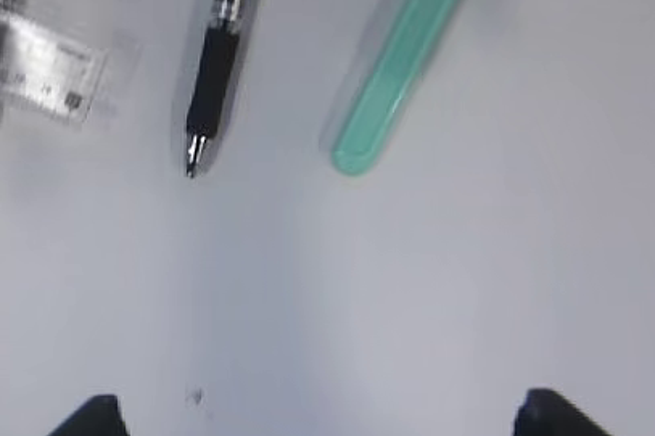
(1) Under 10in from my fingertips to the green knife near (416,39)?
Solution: Yes.
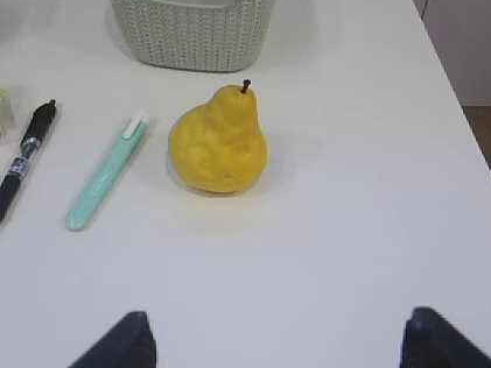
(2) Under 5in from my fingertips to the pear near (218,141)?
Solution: No.
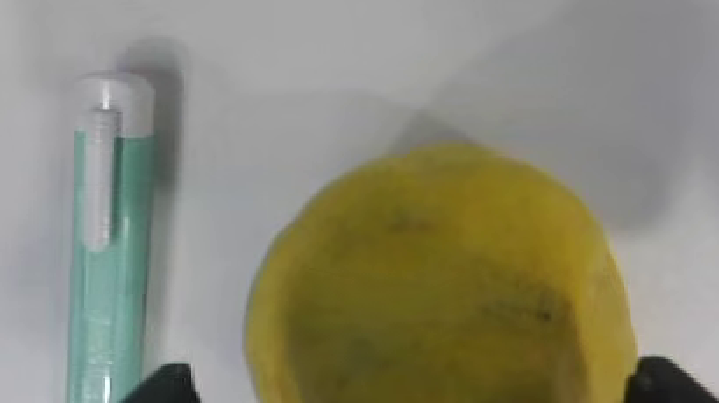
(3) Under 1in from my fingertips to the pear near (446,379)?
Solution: Yes.
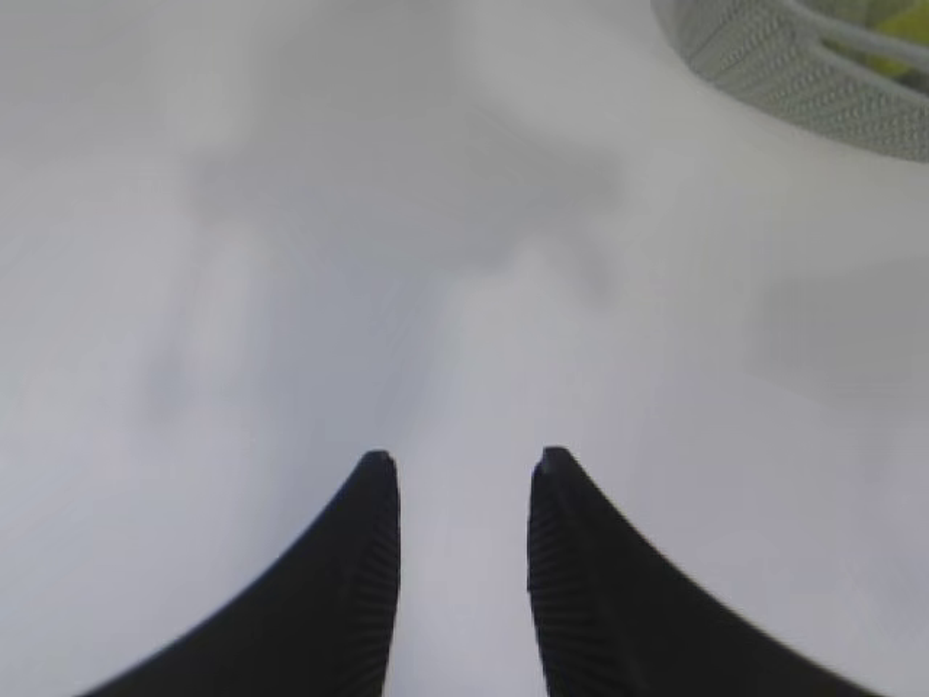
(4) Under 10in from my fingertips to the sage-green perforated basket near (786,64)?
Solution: Yes.
